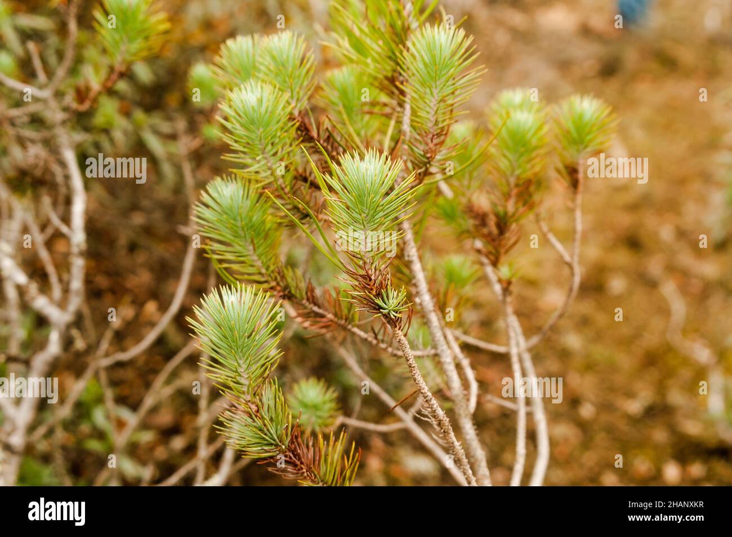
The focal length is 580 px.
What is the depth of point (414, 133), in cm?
35.5
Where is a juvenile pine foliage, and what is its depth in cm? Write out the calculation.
Location: (261, 394)
Endpoints: (209, 294), (320, 483)
Apparent size = sqrt((320 - 209)^2 + (483 - 294)^2) = 219 px
Physical size: about 12.0 cm
Distance from the camera = focal length * physical size / apparent size = 580 * 12.0 / 219 = 31.8 cm
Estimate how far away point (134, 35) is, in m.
0.46
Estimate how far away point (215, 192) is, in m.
0.36
